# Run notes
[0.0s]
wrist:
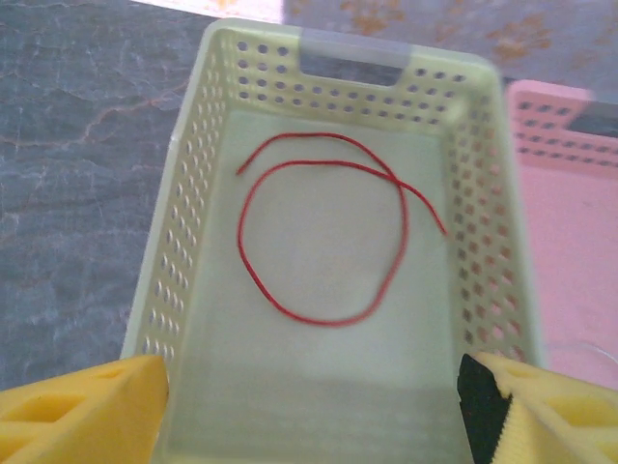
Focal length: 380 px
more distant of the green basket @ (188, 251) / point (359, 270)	Point (359, 270).
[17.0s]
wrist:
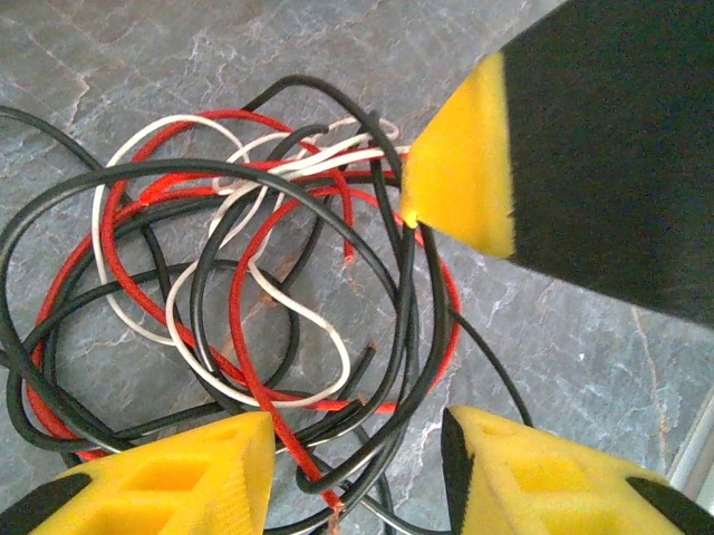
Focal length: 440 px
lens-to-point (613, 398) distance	21.9 cm.
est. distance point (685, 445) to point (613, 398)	5.5 cm.
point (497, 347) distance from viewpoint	19.6 cm.
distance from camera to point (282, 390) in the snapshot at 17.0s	15.0 cm.
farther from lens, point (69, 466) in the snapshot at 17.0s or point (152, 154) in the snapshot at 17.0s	Point (152, 154) in the snapshot at 17.0s.
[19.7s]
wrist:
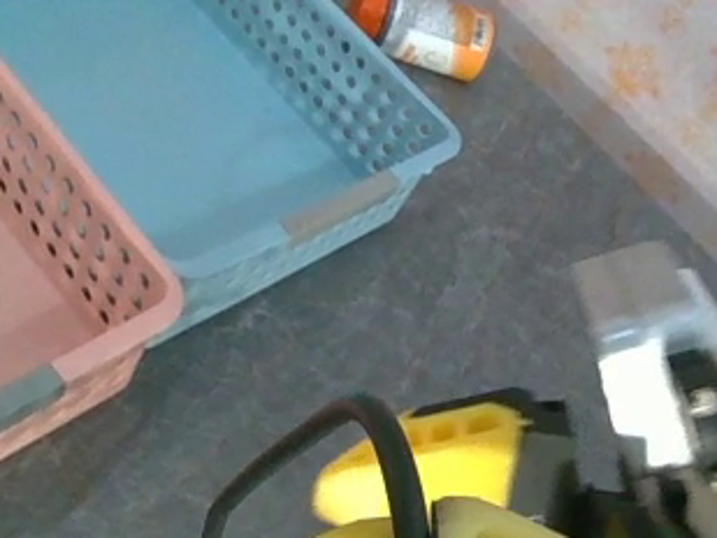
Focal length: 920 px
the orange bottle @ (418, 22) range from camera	65.2 cm.
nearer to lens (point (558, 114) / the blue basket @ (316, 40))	The blue basket @ (316, 40).
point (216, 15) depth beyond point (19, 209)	16.2 cm.
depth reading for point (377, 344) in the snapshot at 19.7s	52.2 cm.
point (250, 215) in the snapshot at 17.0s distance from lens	16.0 cm.
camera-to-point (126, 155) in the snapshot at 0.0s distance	30.5 cm.
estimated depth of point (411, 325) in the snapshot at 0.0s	27.5 cm.
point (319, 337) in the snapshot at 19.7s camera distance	51.0 cm.
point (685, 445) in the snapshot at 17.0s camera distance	23.1 cm.
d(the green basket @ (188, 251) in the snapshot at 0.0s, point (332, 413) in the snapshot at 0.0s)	14.2 cm.
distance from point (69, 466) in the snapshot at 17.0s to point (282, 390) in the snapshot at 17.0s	6.4 cm.
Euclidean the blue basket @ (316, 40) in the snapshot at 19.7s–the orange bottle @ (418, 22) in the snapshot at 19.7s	11.3 cm.
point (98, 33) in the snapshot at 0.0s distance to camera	34.8 cm.
